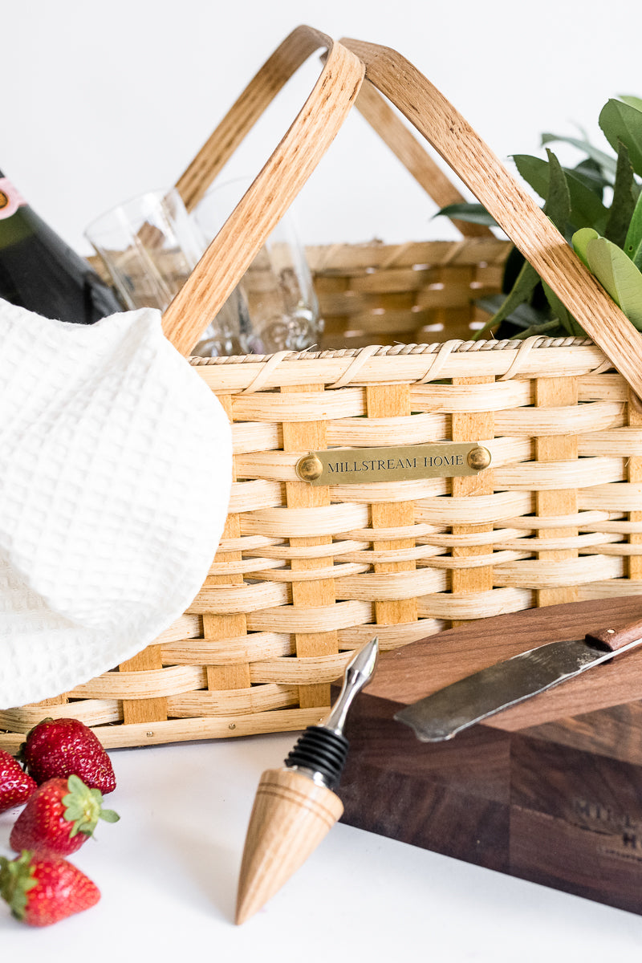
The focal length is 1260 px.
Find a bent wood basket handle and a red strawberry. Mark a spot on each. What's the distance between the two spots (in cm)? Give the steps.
Bent wood basket handle: pixel (270, 177), depth ≈ 53.9 cm
Red strawberry: pixel (58, 818), depth ≈ 50.5 cm
Gap across the image ≈ 27.9 cm
Depth gap = 53.9 - 50.5 = 3.4 cm
Total distance = sqrt(gap across the image^2 + depth gap^2) = sqrt(27.9^2 + 3.4^2) = 28.1 cm
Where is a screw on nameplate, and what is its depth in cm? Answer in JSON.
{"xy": [392, 462], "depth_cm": 57.7}
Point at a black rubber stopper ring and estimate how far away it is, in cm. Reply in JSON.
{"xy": [321, 753], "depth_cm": 48.3}
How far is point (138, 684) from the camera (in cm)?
59.6
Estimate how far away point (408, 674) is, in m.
0.534
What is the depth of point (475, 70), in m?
1.003
